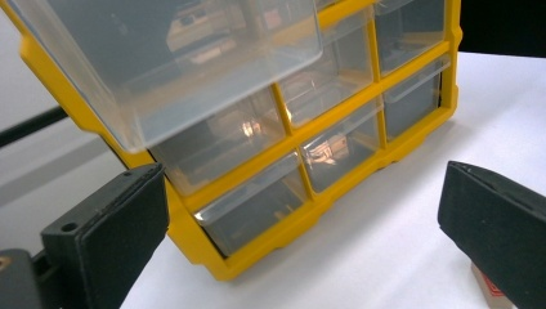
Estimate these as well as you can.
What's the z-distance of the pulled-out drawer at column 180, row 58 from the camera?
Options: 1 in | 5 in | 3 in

5 in

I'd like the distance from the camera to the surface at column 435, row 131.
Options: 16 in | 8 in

16 in

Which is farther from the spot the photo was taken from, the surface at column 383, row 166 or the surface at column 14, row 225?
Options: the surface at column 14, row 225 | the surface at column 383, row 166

the surface at column 14, row 225

